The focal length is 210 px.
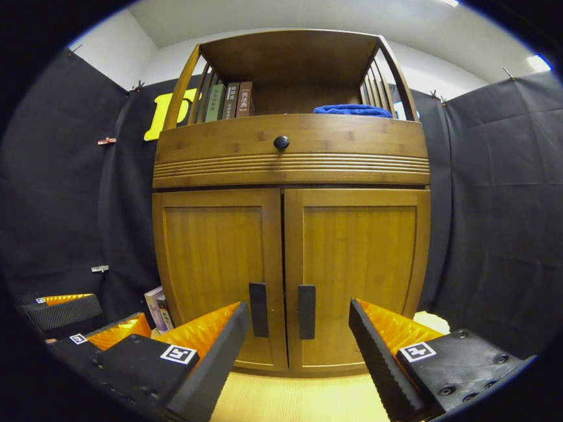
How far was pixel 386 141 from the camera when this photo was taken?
320mm

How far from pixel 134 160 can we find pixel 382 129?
94.8cm

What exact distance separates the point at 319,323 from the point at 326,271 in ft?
0.435

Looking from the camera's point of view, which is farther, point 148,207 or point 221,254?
point 148,207

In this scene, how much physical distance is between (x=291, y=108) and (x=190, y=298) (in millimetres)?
784

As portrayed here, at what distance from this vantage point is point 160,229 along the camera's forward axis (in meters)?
0.365

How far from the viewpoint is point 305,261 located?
13.42 inches

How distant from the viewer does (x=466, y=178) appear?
785mm

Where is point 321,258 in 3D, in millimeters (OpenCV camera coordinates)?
(67, 92, 337)

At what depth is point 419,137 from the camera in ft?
1.027

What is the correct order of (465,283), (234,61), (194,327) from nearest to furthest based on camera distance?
(194,327) < (234,61) < (465,283)

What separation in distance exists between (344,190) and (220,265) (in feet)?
0.882

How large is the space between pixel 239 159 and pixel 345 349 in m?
0.498

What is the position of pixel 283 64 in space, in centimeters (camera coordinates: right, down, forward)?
(-0.6, -59.5, 56.5)

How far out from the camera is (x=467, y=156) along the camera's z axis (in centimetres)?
75.9

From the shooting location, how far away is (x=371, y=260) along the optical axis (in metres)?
0.327

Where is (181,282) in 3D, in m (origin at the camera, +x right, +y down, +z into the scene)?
(-0.212, 0.167, 0.374)

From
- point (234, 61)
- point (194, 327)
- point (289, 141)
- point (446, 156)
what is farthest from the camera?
point (446, 156)

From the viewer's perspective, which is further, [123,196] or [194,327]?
[123,196]

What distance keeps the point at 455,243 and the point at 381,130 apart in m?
1.033

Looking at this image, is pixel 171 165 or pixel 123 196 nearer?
pixel 171 165

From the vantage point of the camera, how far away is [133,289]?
2.388 ft

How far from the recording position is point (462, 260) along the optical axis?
0.780m
